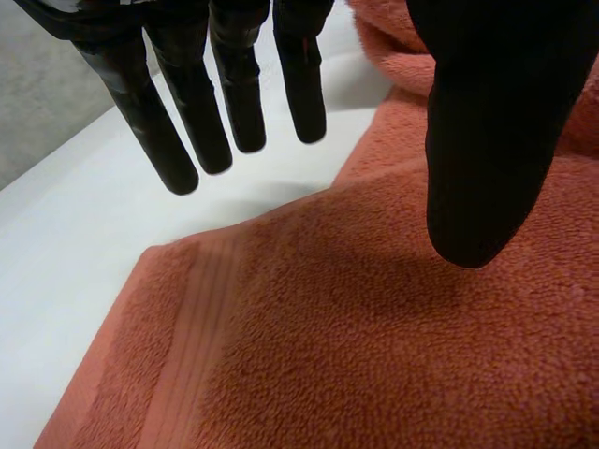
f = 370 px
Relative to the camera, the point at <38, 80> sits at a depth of 526 mm.
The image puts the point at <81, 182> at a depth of 390 mm.
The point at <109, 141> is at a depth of 460 mm.
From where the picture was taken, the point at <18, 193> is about 456 mm away.
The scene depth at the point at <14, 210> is 412 mm.
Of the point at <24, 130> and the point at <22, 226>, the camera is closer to the point at <22, 226>.
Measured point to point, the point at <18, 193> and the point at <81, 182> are 137 mm apart.
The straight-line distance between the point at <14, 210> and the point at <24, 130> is 174 mm.
